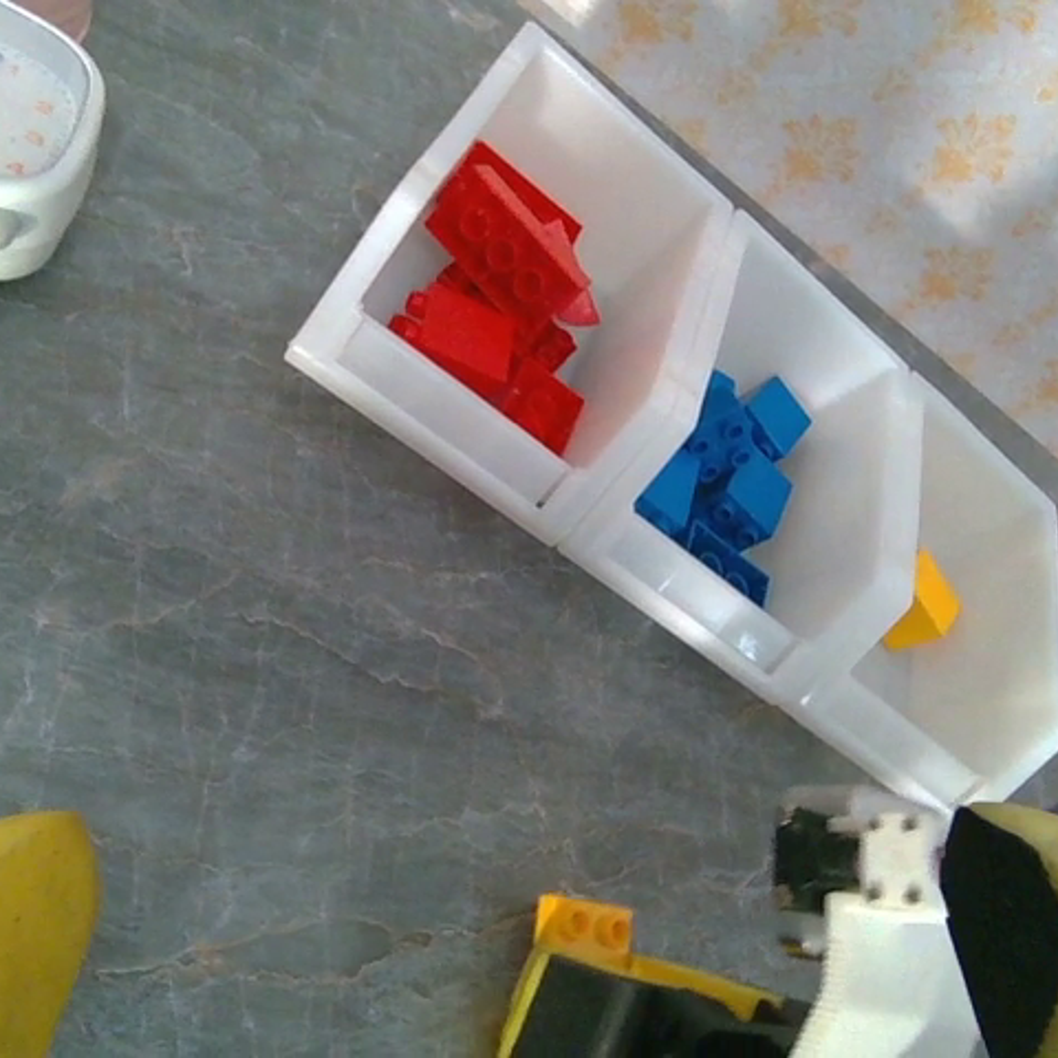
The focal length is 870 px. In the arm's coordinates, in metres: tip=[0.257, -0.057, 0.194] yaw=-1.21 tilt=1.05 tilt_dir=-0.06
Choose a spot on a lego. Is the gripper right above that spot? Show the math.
Lego: pixel (926, 622)
Where the gripper would land: (130, 917)
Offset right in the image ≈ 0.350 m
Offset up in the image ≈ 0.141 m
Image right, in the arm's axes = (cos(yaw), sin(yaw)) = (cos(-1.21), sin(-1.21)) = (0.353, -0.936)
Image up, in the arm's axes = (-sin(yaw), cos(yaw)) = (0.936, 0.353)
Move = offset right × image right + offset up × image up = 0.350 × (0.353, -0.936) + 0.141 × (0.936, 0.353) = (0.256, -0.278) m
New position = tip + move = (0.257, -0.057) + (0.256, -0.278) = (0.513, -0.335) m
Length of the move = √(0.256² + (-0.278)²) = 0.378 m
Lined up (within 0.02 m)? 0.378 ≥ 0.02, so no
